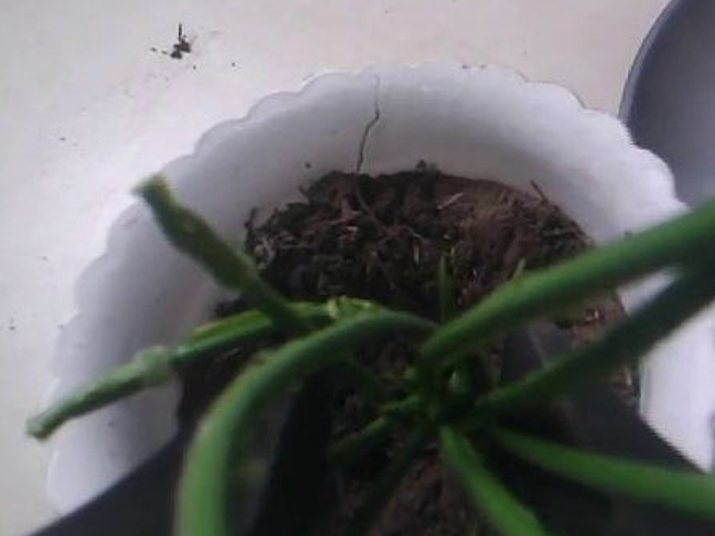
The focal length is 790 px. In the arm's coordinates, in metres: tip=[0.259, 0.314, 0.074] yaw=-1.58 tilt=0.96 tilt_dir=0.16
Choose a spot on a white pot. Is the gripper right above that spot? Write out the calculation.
White pot: pixel (479, 123)
Spot straight below the gripper: (494, 495)
Gap right in the image ≈ 0.010 m
Gap up in the image ≈ 0.053 m
Image right, in the arm's axes = (cos(yaw), sin(yaw)) = (cos(-1.58), sin(-1.58)) = (-0.009, -1.000)
Image up, in the arm's axes = (-sin(yaw), cos(yaw)) = (1.000, -0.009)
Move = gap right * image right + gap up * image up = 0.010 * (-0.009, -1.000) + 0.053 * (1.000, -0.009) = (0.053, -0.010) m
New position = tip + move = (0.259, 0.314) + (0.053, -0.010) = (0.312, 0.304) m
Distance to move = sqrt(0.053^2 + (-0.010)^2) = 0.054 m
Lined up (within 0.02 m)? 0.054 >= 0.02, so no
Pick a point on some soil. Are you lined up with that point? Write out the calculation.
Soil: pixel (364, 239)
Spot straight below the gripper: (494, 495)
Gap right in the image ≈ -0.015 m
Gap up in the image ≈ 0.035 m
Image right, in the arm's axes = (cos(yaw), sin(yaw)) = (cos(-1.58), sin(-1.58)) = (-0.009, -1.000)
Image up, in the arm's axes = (-sin(yaw), cos(yaw)) = (1.000, -0.009)
Move = gap right * image right + gap up * image up = -0.015 * (-0.009, -1.000) + 0.035 * (1.000, -0.009) = (0.035, 0.015) m
New position = tip + move = (0.259, 0.314) + (0.035, 0.015) = (0.294, 0.329) m
Distance to move = sqrt(0.035^2 + 0.015^2) = 0.038 m
Lined up (within 0.02 m)? 0.038 >= 0.02, so no
